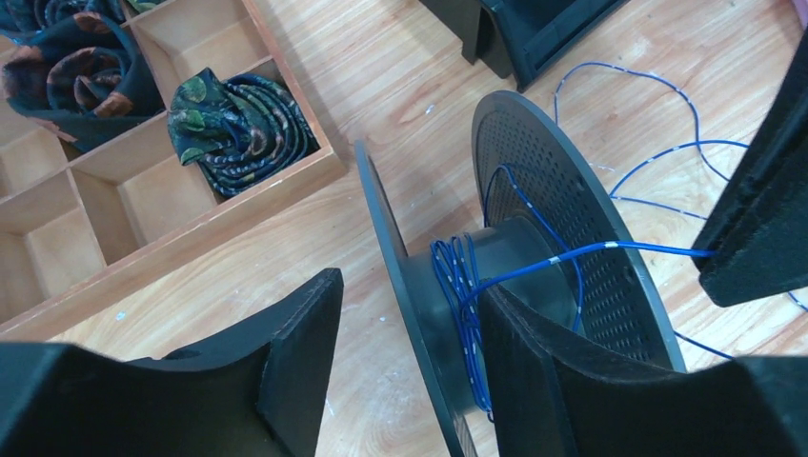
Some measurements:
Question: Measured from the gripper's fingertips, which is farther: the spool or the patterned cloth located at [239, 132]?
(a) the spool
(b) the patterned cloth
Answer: (b)

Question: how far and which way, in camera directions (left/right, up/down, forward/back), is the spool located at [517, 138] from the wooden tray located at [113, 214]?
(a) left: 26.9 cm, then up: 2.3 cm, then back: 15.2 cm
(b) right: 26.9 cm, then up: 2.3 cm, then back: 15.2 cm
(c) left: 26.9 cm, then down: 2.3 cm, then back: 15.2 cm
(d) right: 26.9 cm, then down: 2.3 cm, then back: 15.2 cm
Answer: (b)

